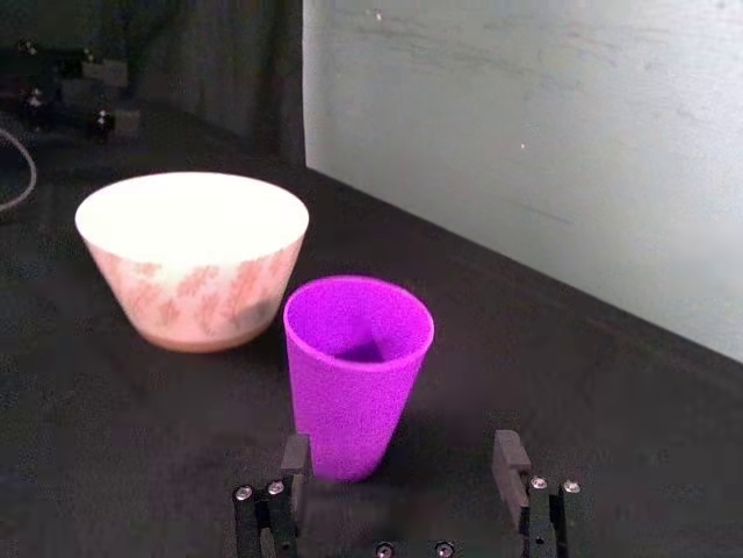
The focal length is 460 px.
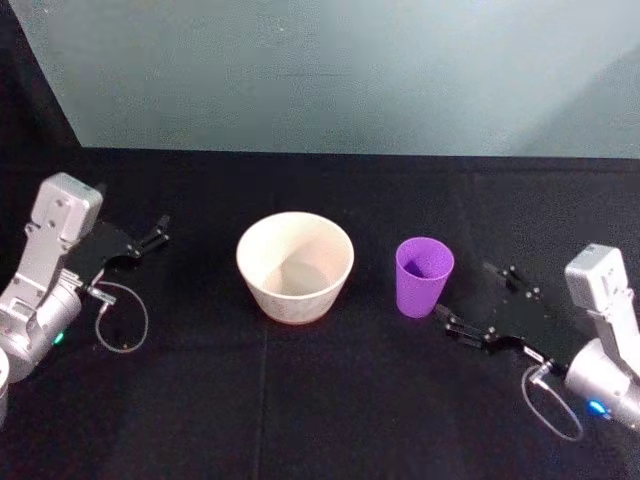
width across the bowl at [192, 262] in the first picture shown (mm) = 107
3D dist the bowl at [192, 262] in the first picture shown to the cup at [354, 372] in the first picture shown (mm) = 110
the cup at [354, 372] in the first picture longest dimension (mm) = 95
